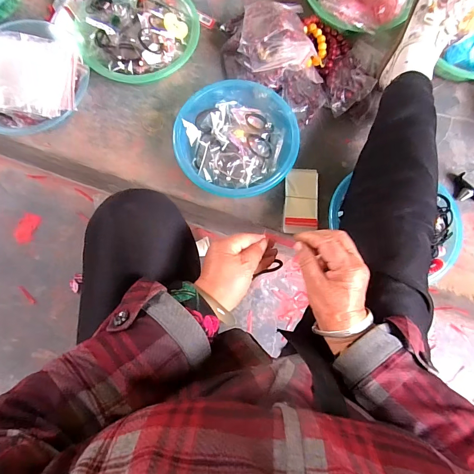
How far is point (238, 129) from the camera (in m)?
0.58
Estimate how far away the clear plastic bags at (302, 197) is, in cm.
62.7
